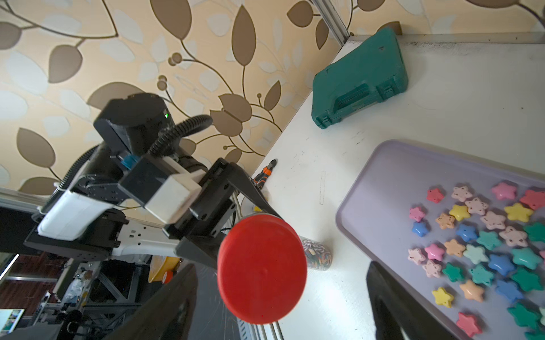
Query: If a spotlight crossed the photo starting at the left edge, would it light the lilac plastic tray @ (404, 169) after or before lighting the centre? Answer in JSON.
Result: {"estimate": "after"}
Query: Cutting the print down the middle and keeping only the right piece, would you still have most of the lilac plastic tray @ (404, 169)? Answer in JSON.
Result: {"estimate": "yes"}
